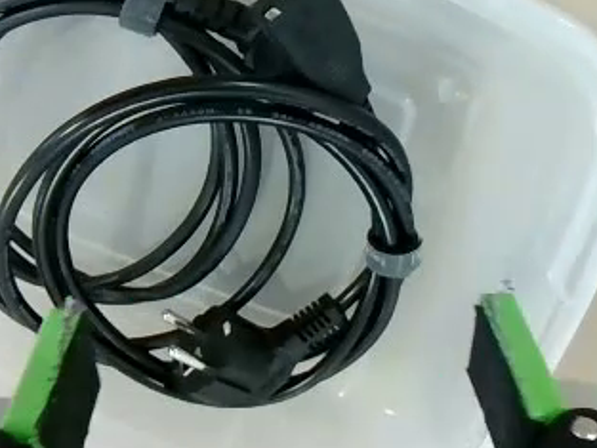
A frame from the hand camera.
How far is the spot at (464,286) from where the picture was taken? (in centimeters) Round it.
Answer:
Estimated at 30 centimeters.
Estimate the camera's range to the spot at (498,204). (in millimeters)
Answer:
About 282 millimeters.
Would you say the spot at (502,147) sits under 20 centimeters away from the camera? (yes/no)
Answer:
no
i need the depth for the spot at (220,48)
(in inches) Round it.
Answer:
Roughly 9 inches from the viewpoint.
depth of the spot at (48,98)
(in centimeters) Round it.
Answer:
28 centimeters.
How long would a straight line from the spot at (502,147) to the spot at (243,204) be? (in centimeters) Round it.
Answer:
About 11 centimeters.
